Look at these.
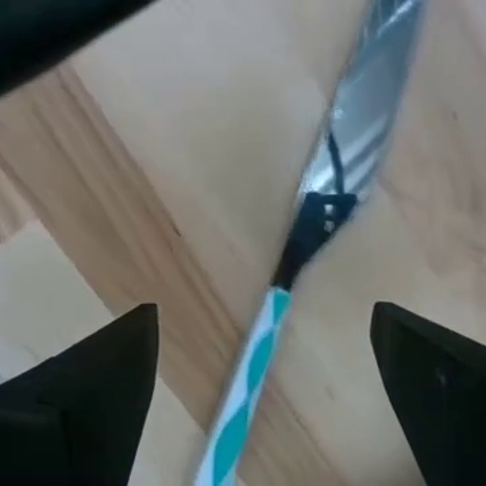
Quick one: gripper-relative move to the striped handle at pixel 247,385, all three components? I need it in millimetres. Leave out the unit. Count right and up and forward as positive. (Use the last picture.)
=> (-5, -32, +17)
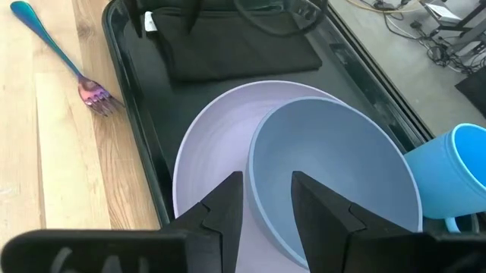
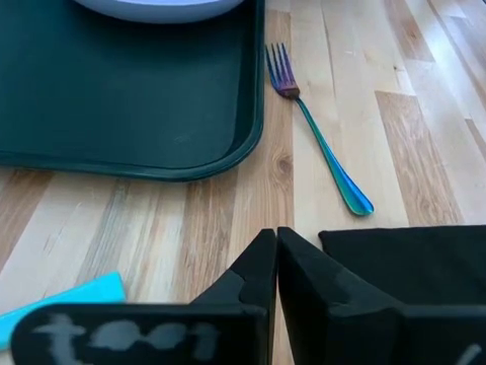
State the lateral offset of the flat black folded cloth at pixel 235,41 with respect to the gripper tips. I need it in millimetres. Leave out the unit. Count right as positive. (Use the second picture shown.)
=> -24
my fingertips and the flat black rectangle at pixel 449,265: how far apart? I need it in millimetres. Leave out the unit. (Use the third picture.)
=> 172
